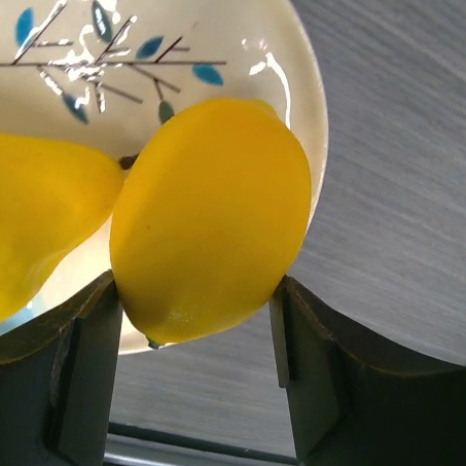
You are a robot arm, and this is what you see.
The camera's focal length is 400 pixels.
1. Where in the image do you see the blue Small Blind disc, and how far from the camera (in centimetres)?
This photo doesn't show any blue Small Blind disc.
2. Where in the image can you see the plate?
[187, 41]
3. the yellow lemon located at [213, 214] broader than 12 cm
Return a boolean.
false
